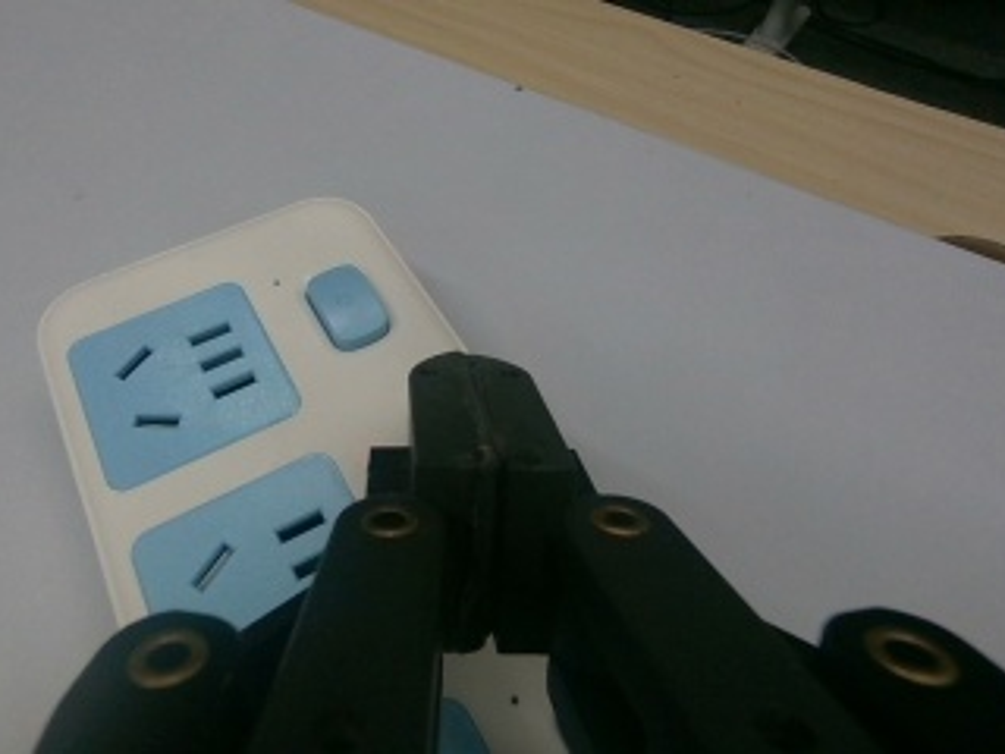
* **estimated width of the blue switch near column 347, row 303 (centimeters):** 1.2
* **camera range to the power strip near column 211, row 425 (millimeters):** 115
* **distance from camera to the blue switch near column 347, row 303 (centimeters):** 12.7
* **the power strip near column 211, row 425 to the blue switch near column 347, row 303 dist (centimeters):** 3.3
